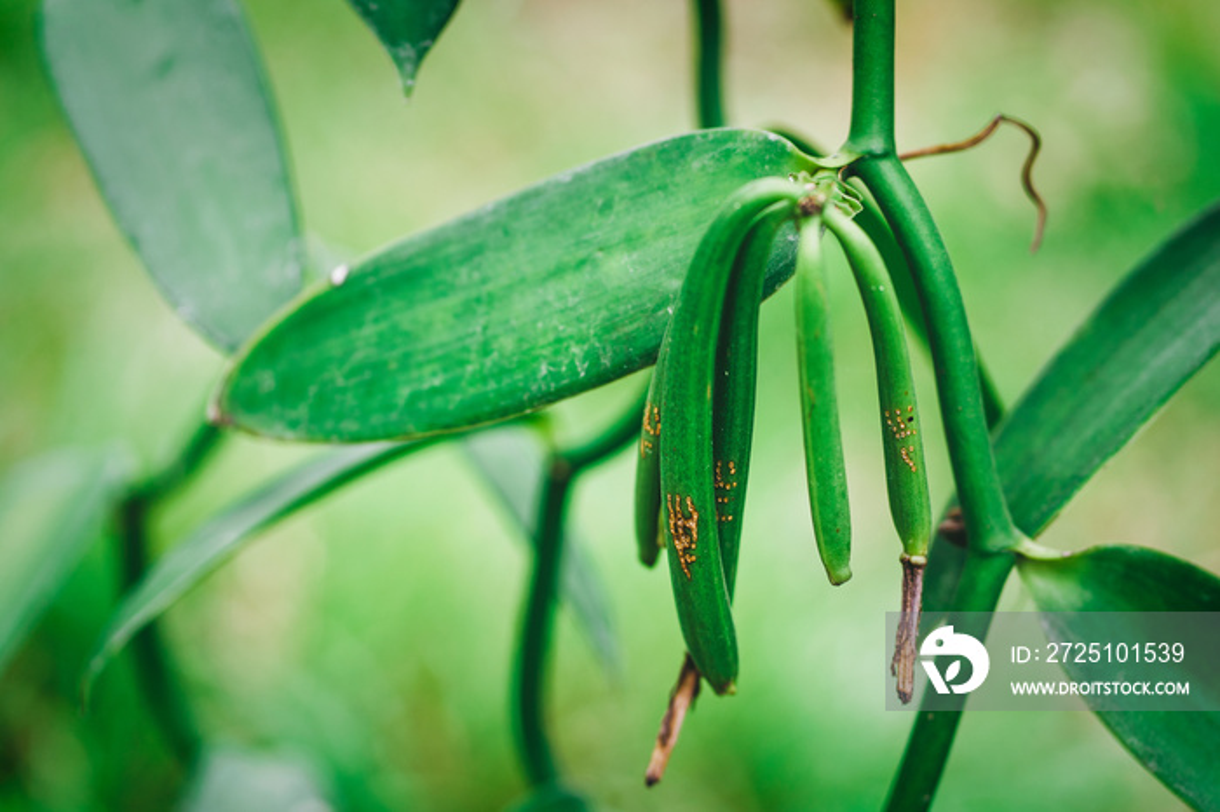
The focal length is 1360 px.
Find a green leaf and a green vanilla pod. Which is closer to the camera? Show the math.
Green leaf: at (504, 302), depth ≈ 36.6 cm
Green vanilla pod: at (699, 433), depth ≈ 32.4 cm
Depths: 32.4 < 36.6
Closer to the camera: green vanilla pod
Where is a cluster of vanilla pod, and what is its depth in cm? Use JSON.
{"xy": [725, 426], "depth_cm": 33.6}
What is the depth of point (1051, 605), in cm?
39.7
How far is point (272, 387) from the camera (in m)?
0.387
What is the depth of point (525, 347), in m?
0.363
